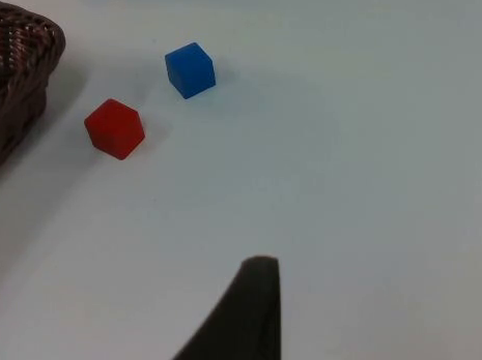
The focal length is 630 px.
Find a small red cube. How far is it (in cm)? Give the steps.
Position in the image: (113, 126)
Opposite edges: (96, 109), (134, 147)
Span in pixels = √((134 − 96)² + (147 − 109)²) = 54 px
True span ≈ 3.9 cm
Depth = focal length × true span ÷ span in pixels = 630 × 3.9 ÷ 54 = 45.5 cm
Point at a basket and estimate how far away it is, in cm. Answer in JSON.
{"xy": [21, 45], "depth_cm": 47.6}
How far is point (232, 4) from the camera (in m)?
0.599
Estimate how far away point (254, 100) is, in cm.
52.0
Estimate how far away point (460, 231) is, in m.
0.443
